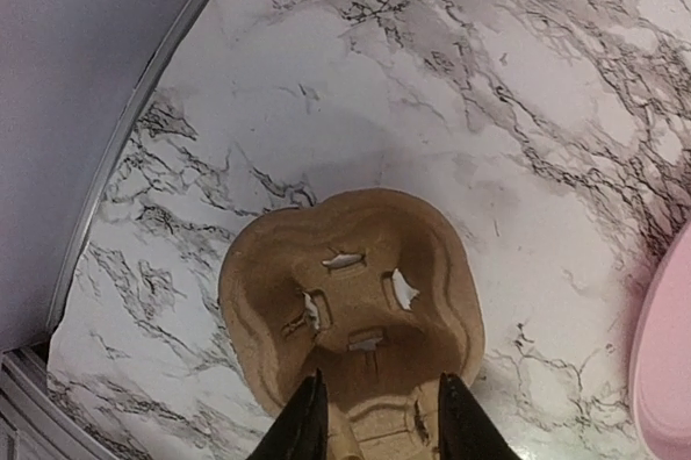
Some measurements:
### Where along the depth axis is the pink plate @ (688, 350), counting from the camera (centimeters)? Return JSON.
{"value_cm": 18.7}

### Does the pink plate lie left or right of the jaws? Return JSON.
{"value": "right"}

